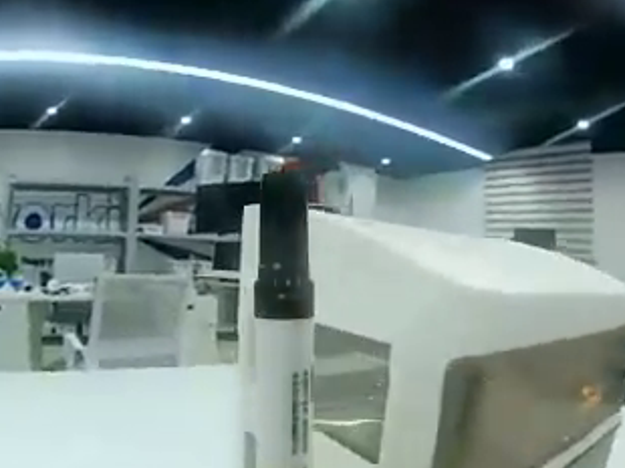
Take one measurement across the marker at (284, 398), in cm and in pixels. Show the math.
True size: about 1.2 cm
Edges: (255, 398), (309, 398)
Apparent size = 309 - 255 = 54 px
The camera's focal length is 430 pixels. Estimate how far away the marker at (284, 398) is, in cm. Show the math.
Distance = focal length * true size / apparent size = 430 * 1.2 / 54 = 9.6 cm
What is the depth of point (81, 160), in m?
4.46
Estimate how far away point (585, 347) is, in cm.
17.3
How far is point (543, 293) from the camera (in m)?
0.14
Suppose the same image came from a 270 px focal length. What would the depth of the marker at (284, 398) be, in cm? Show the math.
Distance = focal length * true size / apparent size = 270 * 1.2 / 54 = 6.0 cm
